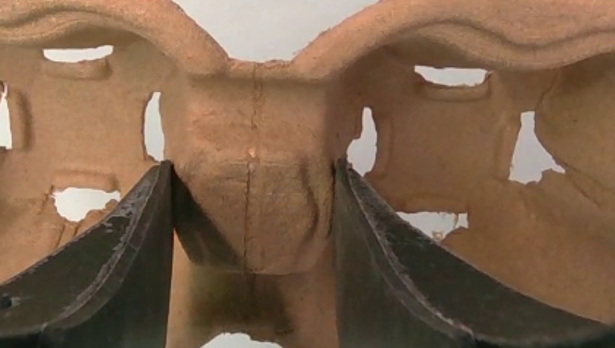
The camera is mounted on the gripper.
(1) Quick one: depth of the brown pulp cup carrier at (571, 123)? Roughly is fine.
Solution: ~6in
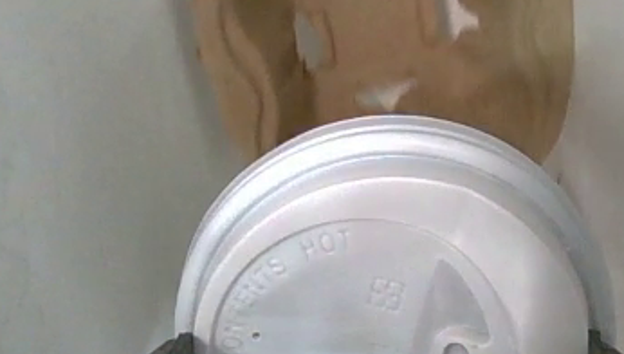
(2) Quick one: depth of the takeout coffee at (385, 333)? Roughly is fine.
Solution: ~6in
